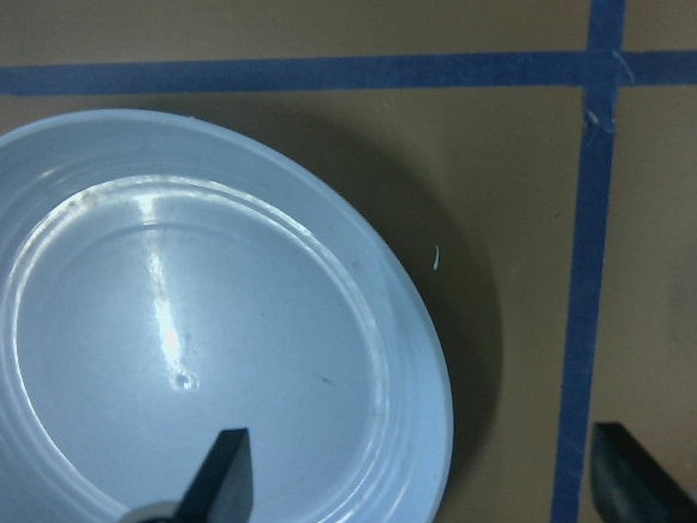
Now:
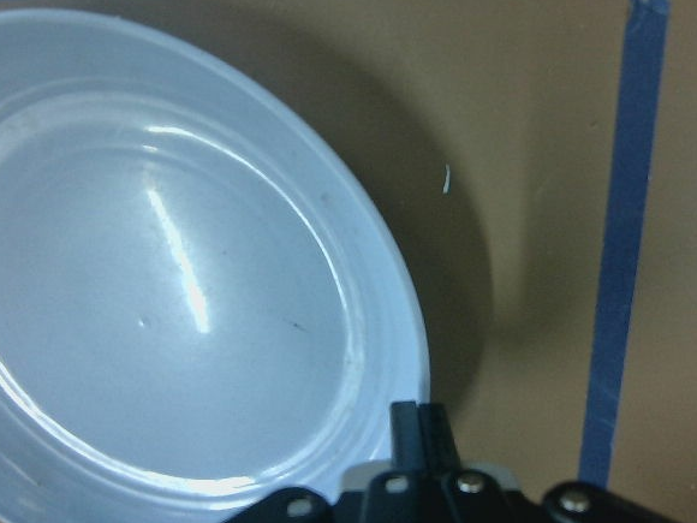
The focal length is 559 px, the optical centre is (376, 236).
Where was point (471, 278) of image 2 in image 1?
[456, 343]
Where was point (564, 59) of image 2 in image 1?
[533, 164]
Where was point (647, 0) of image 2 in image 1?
[597, 122]
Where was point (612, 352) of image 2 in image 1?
[577, 410]
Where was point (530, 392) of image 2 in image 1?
[507, 446]
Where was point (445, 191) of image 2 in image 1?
[435, 268]
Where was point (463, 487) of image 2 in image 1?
on the gripper
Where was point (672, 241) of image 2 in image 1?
[624, 313]
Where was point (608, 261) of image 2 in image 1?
[572, 330]
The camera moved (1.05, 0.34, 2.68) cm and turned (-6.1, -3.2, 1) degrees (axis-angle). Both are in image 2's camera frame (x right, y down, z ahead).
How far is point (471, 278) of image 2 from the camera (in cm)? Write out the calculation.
Match in image 1: (456, 343)
Lens distortion: small
Corrected for the turn = (456, 343) rotated by (6.1, 3.2, -1) degrees = (488, 281)
Disparity in x = 488 - 471 = 17 px
Pixels from centre = 488 - 376 = 112 px
Depth = (focal length * move right - pixels from centre * move ahead) / disparity = (559 * 1.05 - 112 * 2.68) / 17 = (586.95 - 300.16) / 17 = 286.79 / 17 = 16.9 cm
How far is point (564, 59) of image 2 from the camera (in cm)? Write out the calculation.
Match in image 1: (533, 164)
Lens distortion: small
Corrected for the turn = (533, 164) rotated by (6.1, 3.2, -1) degrees = (569, 97)
Disparity in y = 97 - 59 = 38 px
Pixels from centre = 97 - 236 = -139 px
Depth = (focal length * move down - pixels from centre * move ahead) / disparity = (559 * 0.34 - (-139) * 2.68) / 38 = (190.06 - (-372.52)) / 38 = 562.58 / 38 = 14.8 cm
